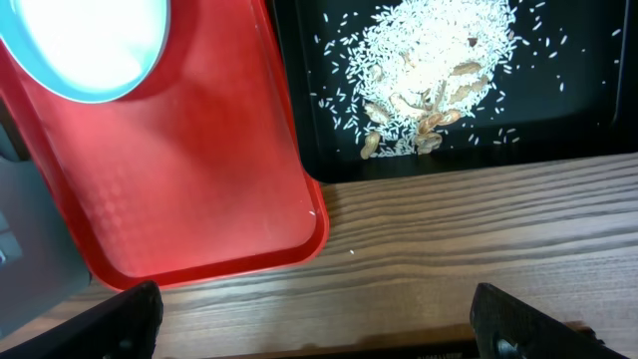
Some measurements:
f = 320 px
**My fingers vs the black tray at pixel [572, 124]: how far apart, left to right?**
8.3 inches right

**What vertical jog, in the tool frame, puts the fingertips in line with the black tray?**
0.1 inches up

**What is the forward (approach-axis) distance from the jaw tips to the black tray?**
7.4 inches

